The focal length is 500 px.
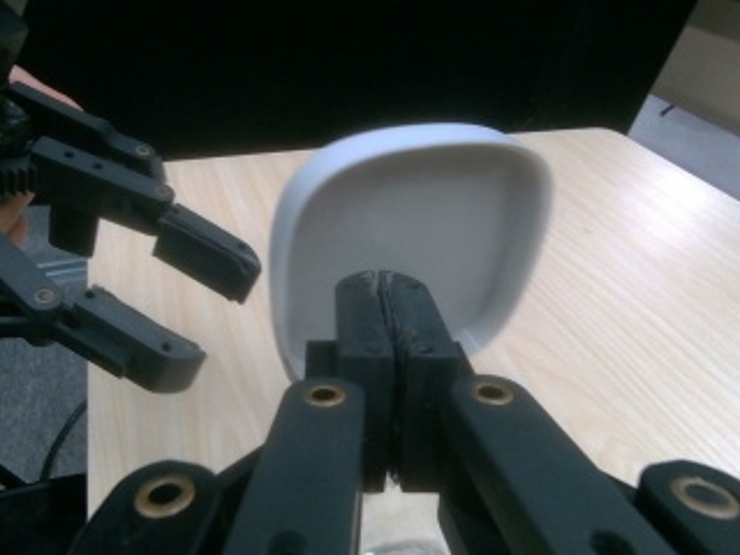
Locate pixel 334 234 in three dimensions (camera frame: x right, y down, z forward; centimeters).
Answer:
(-0.8, -1.0, 11.3)

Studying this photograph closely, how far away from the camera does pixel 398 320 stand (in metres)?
0.087

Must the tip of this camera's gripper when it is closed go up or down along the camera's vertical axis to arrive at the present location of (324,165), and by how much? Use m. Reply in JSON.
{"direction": "up", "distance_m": 0.030}

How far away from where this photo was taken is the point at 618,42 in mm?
1206

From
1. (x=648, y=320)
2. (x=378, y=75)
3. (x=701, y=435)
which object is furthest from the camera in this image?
(x=378, y=75)

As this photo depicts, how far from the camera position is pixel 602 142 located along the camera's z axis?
1.943 feet

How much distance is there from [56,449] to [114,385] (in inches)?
27.74

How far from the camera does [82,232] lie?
19.7 cm

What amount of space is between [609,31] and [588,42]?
0.046m

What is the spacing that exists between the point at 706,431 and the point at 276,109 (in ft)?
3.149

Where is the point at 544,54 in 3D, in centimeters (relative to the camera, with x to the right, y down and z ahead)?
(40.8, -52.7, 121.4)

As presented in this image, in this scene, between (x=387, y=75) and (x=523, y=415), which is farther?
(x=387, y=75)

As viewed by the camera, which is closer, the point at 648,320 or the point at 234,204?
the point at 648,320

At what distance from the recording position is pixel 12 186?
164 millimetres

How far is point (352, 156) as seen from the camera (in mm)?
105

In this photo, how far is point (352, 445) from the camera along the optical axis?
0.060 metres

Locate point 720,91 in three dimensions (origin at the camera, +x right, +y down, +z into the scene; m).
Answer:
(1.067, -0.571, 1.617)

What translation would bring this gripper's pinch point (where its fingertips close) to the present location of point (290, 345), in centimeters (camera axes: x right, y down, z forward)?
(-1.8, 0.9, 0.1)

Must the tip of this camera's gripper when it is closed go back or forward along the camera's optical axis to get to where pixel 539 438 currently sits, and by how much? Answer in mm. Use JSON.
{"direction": "back", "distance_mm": 51}

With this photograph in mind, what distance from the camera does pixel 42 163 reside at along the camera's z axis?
16.4cm

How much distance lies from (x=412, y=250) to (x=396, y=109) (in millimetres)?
1097

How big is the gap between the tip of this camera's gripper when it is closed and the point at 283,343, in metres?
0.021

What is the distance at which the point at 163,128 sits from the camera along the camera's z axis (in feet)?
3.266

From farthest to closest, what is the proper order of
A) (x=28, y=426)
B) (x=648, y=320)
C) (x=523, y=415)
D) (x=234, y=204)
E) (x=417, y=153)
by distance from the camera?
(x=28, y=426) > (x=234, y=204) > (x=648, y=320) > (x=417, y=153) > (x=523, y=415)

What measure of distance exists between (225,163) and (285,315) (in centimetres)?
37.2

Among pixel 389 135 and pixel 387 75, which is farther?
pixel 387 75

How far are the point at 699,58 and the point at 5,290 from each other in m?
2.021
